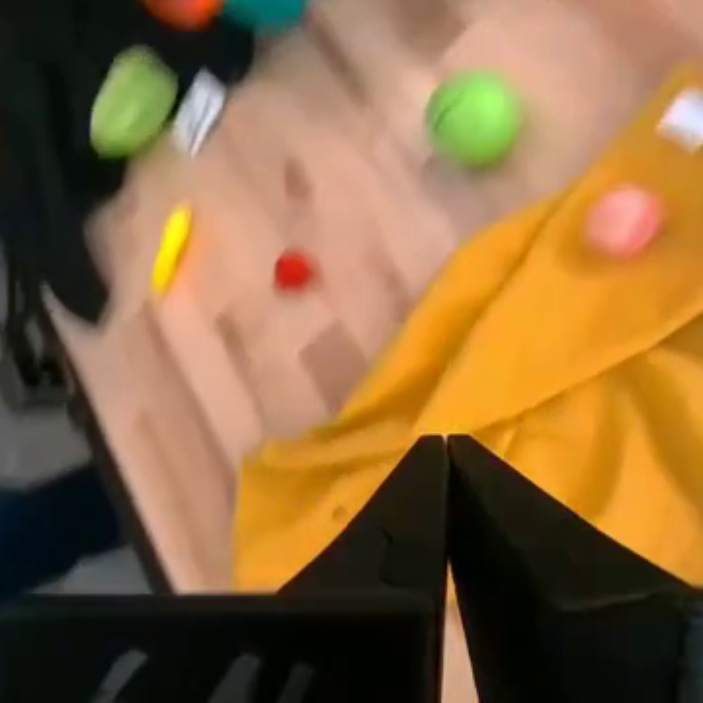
Question: Should the hand be moved left or right to match up with the yellow cloth at pixel x=606, y=364?
Answer: Right.

Question: What is the lateral distance, with direction, from the gripper tips to the red toy cherry at pixel x=293, y=266? No need to be exact.
Answer: Left: 8 centimeters.

Question: Camera distance of the red toy cherry at pixel x=293, y=266? No need to be exact.
Answer: 42 centimeters.

